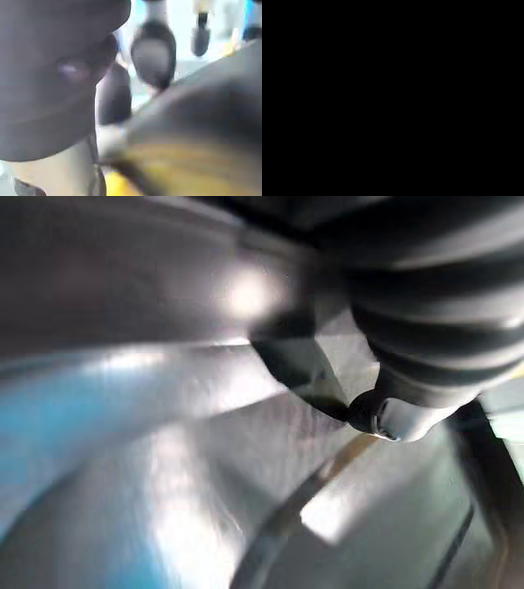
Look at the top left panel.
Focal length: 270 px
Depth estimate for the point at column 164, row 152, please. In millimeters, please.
It's 111 mm away.

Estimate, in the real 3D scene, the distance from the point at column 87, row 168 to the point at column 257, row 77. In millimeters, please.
75 mm

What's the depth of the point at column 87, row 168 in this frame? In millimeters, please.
I'd estimate 95 mm.

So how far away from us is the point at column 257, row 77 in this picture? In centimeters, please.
Estimated at 10.8 cm.

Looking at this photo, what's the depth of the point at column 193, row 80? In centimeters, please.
It's about 12.5 cm away.

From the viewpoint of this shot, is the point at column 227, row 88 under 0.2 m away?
Yes.

